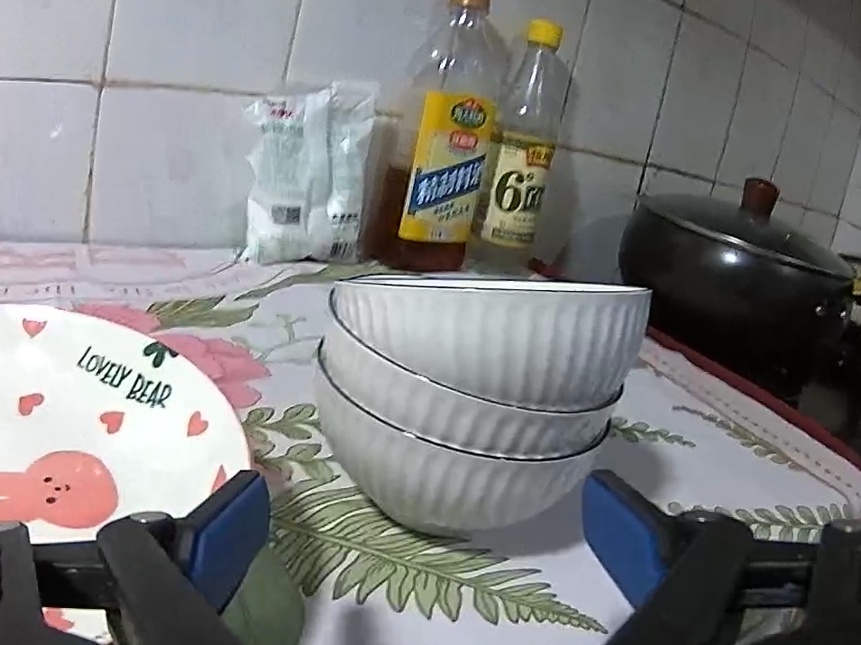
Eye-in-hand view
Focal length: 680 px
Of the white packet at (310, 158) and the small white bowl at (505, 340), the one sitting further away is the white packet.
